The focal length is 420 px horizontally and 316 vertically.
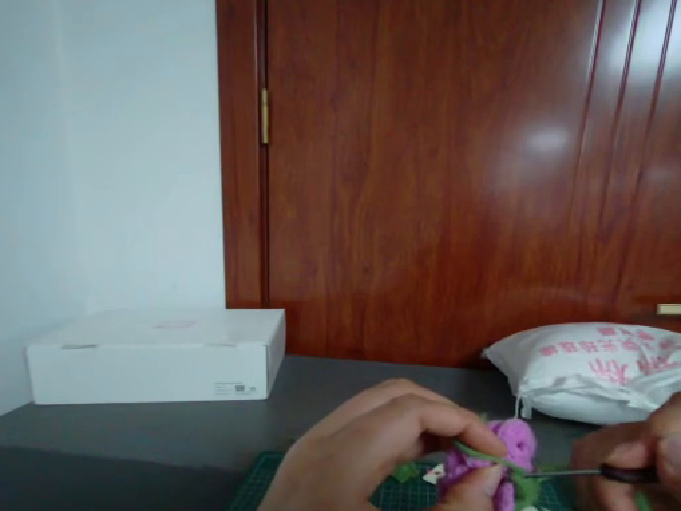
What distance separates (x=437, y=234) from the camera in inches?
32.39

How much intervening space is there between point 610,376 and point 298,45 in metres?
0.890

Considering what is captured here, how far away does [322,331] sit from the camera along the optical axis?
0.925 meters

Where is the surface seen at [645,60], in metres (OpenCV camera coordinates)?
(0.515, -0.439, 0.684)

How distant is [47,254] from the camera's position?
3.323ft

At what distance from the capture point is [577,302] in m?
0.774

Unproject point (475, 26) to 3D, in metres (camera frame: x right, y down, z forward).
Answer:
(0.233, -0.521, 0.734)

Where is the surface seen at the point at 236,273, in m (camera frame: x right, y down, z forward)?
(-0.217, 0.053, 0.933)

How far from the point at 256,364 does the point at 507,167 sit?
0.632 meters

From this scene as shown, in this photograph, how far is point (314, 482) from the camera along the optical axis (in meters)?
0.138

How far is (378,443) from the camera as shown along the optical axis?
0.146 meters

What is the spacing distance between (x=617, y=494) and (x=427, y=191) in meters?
0.726

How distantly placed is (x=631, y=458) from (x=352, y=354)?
80.1cm

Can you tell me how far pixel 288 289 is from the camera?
3.047ft

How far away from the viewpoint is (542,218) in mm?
766

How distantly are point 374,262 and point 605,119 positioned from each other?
0.541 m

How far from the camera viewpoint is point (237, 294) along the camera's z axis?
94.4cm

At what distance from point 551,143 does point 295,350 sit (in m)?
0.762
